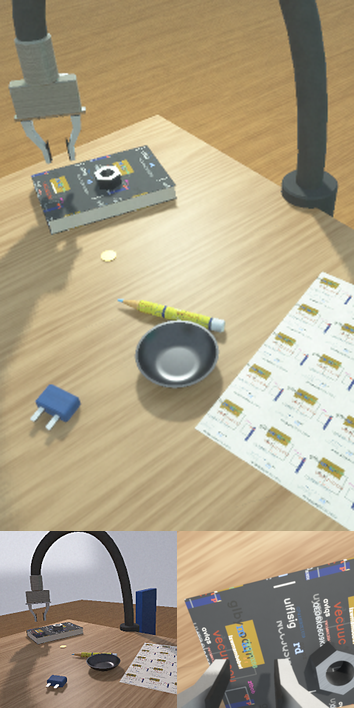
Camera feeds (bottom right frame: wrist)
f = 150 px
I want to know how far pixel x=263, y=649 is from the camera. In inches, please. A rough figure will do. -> approx. 6 in
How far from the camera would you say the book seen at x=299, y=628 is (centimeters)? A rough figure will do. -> approx. 14 cm
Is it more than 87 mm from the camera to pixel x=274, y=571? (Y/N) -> Y
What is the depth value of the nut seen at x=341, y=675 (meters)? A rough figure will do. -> approx. 0.14 m
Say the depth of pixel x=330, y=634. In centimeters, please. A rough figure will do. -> approx. 14 cm
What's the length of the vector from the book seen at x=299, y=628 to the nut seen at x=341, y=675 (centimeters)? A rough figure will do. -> approx. 6 cm
